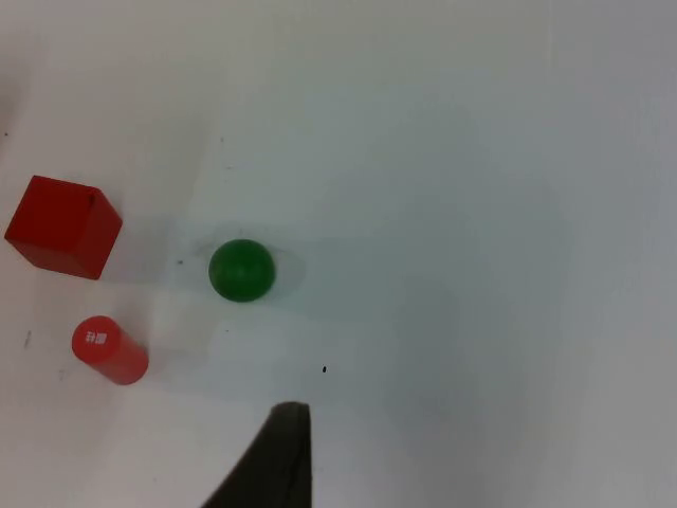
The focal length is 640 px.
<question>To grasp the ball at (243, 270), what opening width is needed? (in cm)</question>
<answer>4.4 cm</answer>
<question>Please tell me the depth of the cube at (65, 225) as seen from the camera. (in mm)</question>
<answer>422 mm</answer>
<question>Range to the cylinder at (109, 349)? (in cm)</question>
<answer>37.7 cm</answer>
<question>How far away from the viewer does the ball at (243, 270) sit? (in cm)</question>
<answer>42.0 cm</answer>
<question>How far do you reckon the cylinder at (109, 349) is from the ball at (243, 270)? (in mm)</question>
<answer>95 mm</answer>
